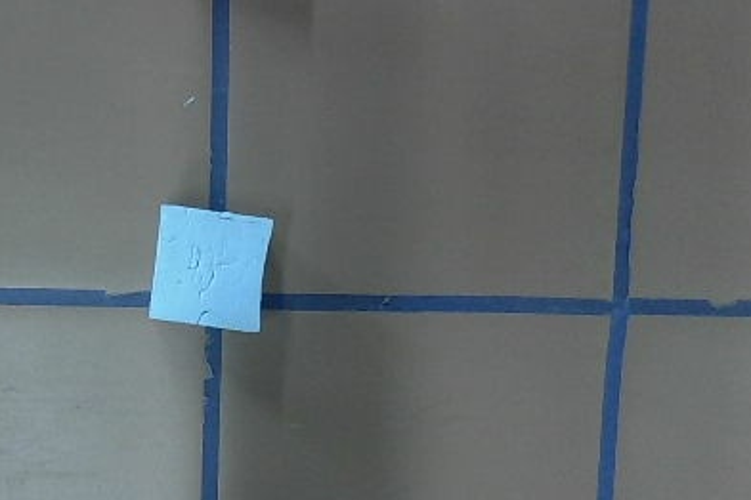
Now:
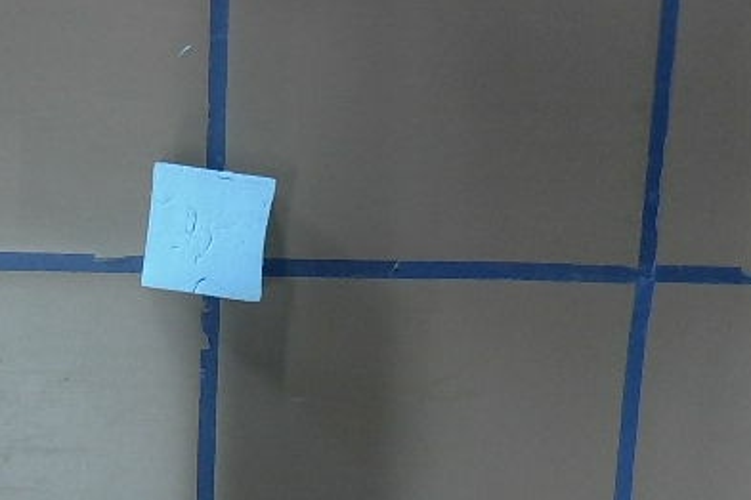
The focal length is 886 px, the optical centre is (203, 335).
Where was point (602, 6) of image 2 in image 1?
[574, 60]
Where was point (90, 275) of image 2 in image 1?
[101, 309]
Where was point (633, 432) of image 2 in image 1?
[613, 455]
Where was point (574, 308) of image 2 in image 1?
[554, 338]
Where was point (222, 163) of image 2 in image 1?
[224, 205]
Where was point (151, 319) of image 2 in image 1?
[158, 351]
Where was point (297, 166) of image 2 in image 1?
[293, 208]
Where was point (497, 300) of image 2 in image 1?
[482, 331]
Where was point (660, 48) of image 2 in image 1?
[628, 98]
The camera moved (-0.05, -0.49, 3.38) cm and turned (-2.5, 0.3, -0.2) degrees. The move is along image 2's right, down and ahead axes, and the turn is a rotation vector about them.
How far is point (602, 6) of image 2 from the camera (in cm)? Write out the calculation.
Match in image 1: (574, 60)
Lens distortion: small
Corrected for the turn = (574, 60) rotated by (2.5, -0.3, 0.2) degrees = (575, 19)
Parallax in x = 575 - 602 = -27 px
Pixels from centre = 575 - 203 = 372 px
Depth = (focal length * move right - pixels from centre * move ahead) / parallax = (886 * (-0.05) - 372 * 3.38) / (-27) = (-44.3 - 1257.36) / (-27) = -1301.66 / (-27) = 48.2 cm
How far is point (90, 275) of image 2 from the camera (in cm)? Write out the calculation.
Match in image 1: (101, 309)
Lens distortion: small
Corrected for the turn = (101, 309) rotated by (2.5, -0.3, 0.2) degrees = (96, 270)
Parallax in x = 96 - 90 = 6 px, too small to triangulate
Depth ~ 48.5 cm
